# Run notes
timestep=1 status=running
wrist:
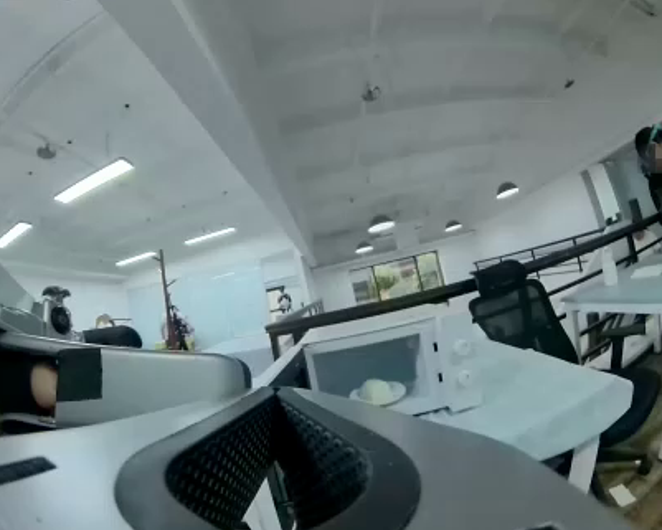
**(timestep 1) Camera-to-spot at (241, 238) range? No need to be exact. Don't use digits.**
five hundred eighty-eight centimetres

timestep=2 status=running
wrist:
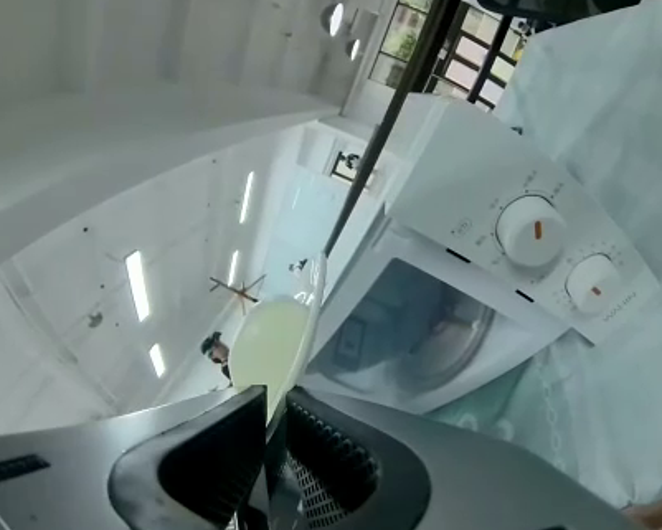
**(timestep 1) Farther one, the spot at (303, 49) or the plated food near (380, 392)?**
the spot at (303, 49)

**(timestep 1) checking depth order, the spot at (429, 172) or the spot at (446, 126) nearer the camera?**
the spot at (446, 126)

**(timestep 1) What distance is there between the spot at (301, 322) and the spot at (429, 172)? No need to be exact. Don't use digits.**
five hundred thirty-one centimetres

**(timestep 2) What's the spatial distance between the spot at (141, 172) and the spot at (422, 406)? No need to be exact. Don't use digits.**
one hundred sixty-eight centimetres

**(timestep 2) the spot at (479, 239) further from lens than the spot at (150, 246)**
no

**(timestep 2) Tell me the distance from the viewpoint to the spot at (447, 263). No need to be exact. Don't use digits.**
twenty centimetres

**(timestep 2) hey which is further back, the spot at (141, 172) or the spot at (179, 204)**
the spot at (179, 204)

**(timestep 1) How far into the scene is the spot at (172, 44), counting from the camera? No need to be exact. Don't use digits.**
sixty-six centimetres

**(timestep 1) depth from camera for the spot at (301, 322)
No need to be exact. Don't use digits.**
one hundred forty-one centimetres

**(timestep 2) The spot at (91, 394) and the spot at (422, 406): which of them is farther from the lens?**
the spot at (91, 394)

